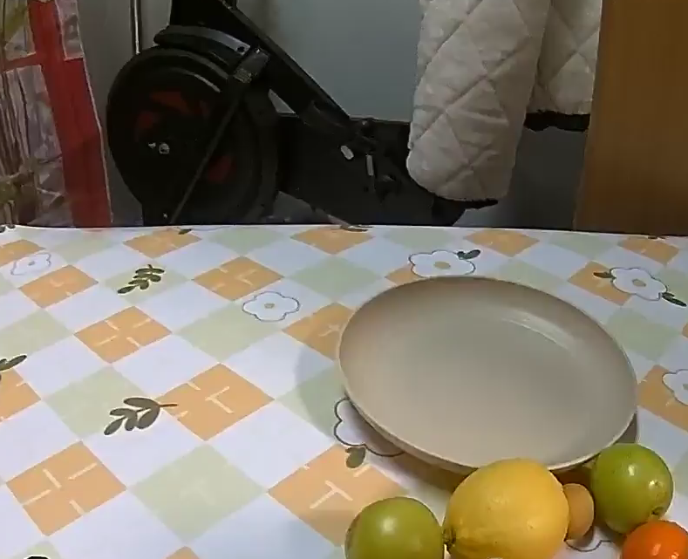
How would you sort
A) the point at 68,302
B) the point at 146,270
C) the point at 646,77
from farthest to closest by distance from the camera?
the point at 646,77
the point at 146,270
the point at 68,302

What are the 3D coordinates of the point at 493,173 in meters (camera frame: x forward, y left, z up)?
(0.979, -0.230, 0.167)

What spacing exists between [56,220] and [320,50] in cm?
75.8

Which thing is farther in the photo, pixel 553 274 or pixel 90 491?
pixel 553 274

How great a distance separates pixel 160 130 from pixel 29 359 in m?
1.082

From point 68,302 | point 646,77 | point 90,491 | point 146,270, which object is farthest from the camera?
point 646,77

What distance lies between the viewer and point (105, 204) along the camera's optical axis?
4.131 feet

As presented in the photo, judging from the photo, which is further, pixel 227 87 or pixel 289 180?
pixel 289 180

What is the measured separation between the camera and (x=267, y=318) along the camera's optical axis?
0.493 m

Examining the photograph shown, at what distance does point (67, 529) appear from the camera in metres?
0.315

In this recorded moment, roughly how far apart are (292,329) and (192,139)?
3.380 ft

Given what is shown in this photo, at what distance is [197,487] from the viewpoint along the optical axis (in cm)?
34.7

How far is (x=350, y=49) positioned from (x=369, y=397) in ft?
4.132

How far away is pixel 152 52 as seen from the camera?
1.344m

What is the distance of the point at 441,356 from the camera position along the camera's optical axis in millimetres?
445

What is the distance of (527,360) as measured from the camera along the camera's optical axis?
0.443 m

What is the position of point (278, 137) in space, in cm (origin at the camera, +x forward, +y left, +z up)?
(136.9, 13.3, 30.6)

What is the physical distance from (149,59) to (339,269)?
40.12 inches

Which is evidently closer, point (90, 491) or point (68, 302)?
point (90, 491)

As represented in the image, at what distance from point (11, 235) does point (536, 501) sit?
0.590 meters

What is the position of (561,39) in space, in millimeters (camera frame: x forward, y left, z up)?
(879, -323, 362)

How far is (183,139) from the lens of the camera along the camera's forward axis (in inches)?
55.84

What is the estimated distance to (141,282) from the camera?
0.540m
